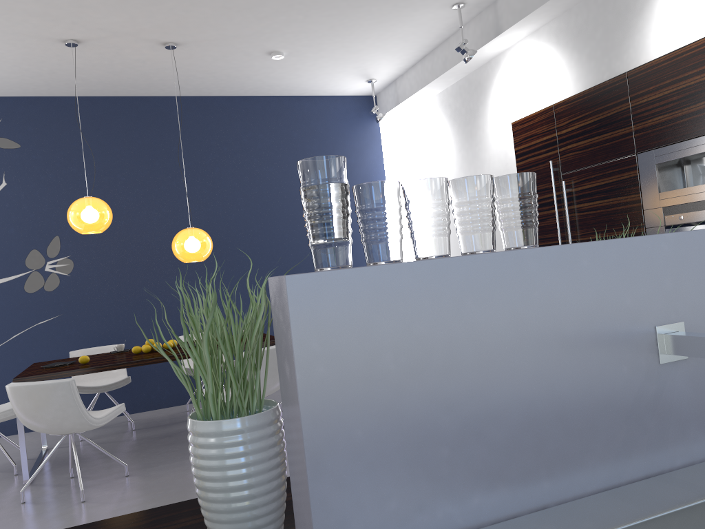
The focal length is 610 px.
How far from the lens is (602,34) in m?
4.65

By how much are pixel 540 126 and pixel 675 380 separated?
15.3 ft

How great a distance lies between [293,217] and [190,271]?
139 cm

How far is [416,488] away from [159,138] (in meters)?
6.70

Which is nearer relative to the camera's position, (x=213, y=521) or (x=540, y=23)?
(x=213, y=521)

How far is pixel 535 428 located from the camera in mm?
922

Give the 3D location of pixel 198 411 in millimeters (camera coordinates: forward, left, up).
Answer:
(927, 234, -223)

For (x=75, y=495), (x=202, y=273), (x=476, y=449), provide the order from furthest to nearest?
(x=202, y=273), (x=75, y=495), (x=476, y=449)

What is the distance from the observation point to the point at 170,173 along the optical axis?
22.7 feet

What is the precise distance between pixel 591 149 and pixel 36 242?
549 cm

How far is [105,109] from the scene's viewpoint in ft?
22.0

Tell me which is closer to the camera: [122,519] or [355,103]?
[122,519]

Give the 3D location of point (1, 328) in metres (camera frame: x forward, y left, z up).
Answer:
(6.27, 3.60, -0.65)

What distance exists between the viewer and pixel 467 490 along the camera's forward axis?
876mm

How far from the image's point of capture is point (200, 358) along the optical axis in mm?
934

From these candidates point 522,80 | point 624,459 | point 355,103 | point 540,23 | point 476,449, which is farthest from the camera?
point 355,103

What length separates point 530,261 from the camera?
36.7 inches

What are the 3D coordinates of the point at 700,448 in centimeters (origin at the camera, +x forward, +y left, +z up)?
(104, -59, -31)

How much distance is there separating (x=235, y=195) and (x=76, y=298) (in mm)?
2073

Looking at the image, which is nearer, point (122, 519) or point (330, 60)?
point (122, 519)

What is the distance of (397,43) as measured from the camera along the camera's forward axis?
612cm

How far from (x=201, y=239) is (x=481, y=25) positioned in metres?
3.20

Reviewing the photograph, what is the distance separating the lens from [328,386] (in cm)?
81
